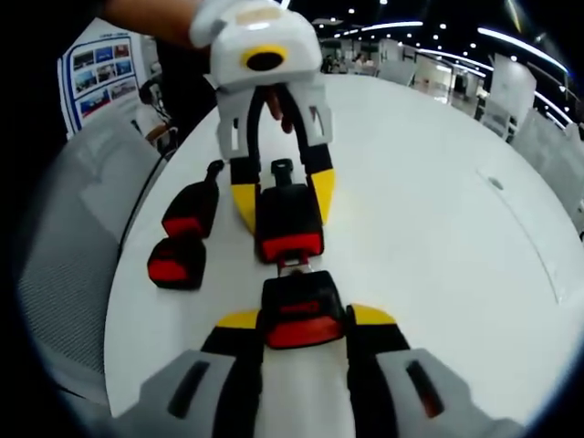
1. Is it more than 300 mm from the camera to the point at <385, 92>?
Yep.
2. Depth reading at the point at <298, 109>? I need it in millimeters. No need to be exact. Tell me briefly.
Looks like 131 mm.
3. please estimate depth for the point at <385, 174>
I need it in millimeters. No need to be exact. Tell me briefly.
Roughly 228 mm from the viewpoint.
